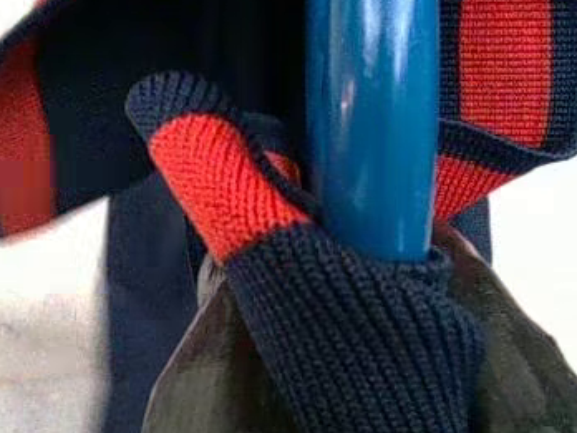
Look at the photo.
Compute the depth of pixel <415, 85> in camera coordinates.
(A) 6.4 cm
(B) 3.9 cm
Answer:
A
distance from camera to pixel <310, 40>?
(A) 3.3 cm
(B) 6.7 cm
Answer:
B
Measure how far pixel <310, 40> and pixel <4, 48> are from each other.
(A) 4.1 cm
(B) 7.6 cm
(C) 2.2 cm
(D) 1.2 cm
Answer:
A
